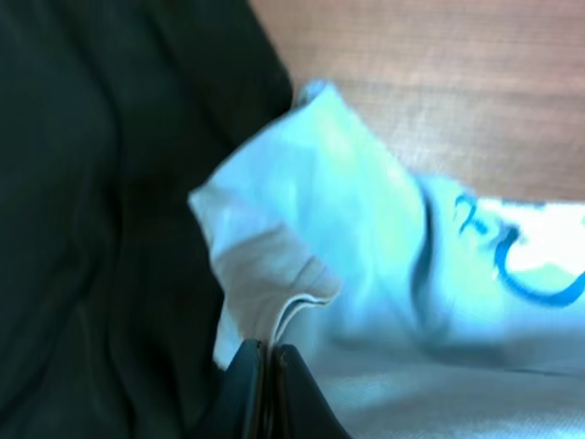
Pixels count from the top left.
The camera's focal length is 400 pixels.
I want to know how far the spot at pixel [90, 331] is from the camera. About 21.3 centimeters
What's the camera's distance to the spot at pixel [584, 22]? About 22.3 centimeters
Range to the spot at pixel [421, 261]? About 22.6 centimeters
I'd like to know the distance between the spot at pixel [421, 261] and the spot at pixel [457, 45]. About 12.2 centimeters
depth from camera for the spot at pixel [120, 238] About 21.4 centimeters
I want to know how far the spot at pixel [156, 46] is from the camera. About 20.3 centimeters
